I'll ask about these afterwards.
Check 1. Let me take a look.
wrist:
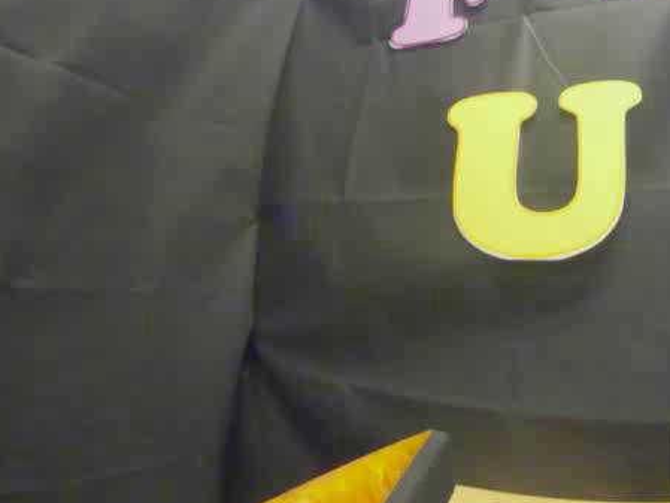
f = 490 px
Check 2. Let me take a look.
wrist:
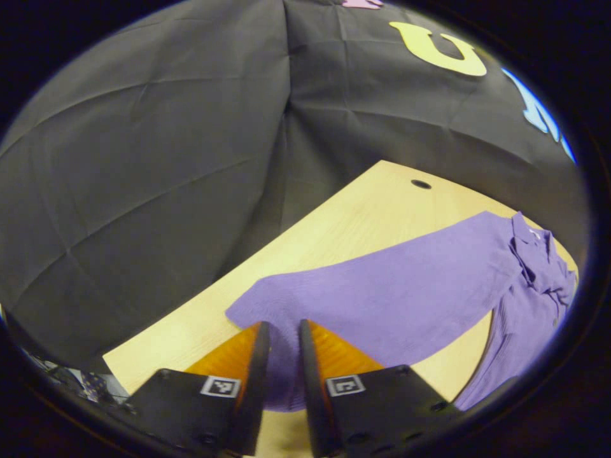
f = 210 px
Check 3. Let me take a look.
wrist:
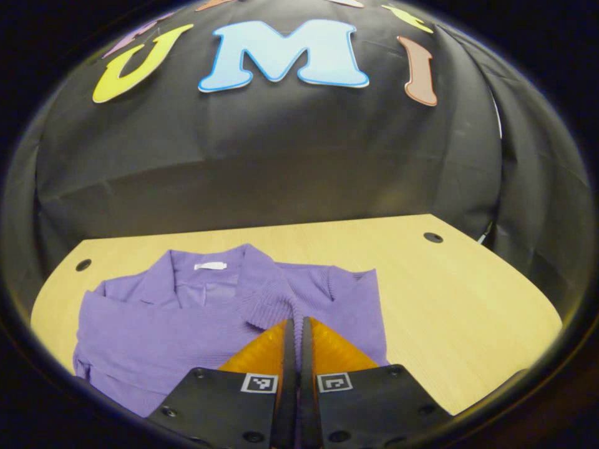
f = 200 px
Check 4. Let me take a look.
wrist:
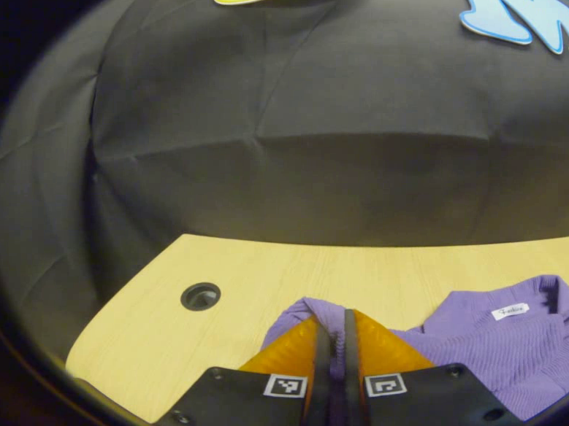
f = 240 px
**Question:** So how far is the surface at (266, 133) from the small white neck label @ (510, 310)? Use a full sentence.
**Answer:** In the real scene, the surface at (266, 133) and the small white neck label @ (510, 310) are separated by 42.0 centimetres, point to point.

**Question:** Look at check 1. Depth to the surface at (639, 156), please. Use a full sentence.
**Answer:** In camera coordinates, the surface at (639, 156) has a depth of 63.9 centimetres.

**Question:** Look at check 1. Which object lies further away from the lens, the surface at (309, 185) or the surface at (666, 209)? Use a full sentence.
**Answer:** Between the surface at (309, 185) and the surface at (666, 209), the one lying at greater depth is the surface at (309, 185).

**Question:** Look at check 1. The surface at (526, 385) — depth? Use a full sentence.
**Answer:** The picture puts the surface at (526, 385) at a depth of 72.1 centimetres.

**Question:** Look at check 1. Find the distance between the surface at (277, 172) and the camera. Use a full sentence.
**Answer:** Along the camera's viewing axis, the surface at (277, 172) is 124.6 centimetres out.

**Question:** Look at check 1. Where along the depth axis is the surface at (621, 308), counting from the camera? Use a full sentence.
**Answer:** The picture puts the surface at (621, 308) at a depth of 62.7 centimetres.

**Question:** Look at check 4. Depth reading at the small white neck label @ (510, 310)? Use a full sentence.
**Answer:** In camera coordinates, the small white neck label @ (510, 310) has a depth of 14.7 centimetres.

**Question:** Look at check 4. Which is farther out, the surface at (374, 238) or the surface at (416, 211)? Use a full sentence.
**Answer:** Between the surface at (374, 238) and the surface at (416, 211), the object deeper in the scene is the surface at (374, 238).

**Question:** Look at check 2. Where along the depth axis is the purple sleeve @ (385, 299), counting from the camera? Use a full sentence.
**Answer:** From where the picture was taken, the purple sleeve @ (385, 299) is about 16.7 centimetres away.

